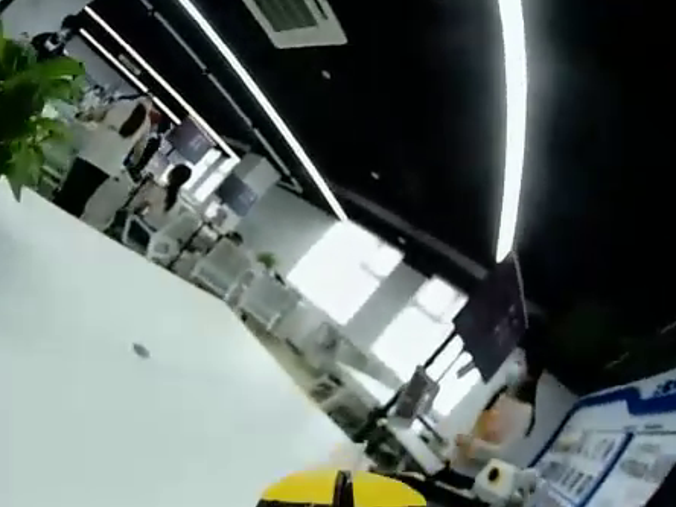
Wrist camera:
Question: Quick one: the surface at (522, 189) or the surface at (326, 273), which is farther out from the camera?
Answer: The surface at (326, 273).

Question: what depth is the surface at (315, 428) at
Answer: Approx. 2.7ft.

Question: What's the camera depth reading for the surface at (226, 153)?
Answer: Approx. 20.5ft.

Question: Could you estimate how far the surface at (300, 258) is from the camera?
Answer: Approx. 19.3ft.

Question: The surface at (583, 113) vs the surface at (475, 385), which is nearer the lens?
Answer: The surface at (583, 113).

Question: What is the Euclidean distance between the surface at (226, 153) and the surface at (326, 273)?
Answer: Approx. 11.0ft.

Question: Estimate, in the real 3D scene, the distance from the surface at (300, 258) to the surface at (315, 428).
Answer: Approx. 16.8ft.

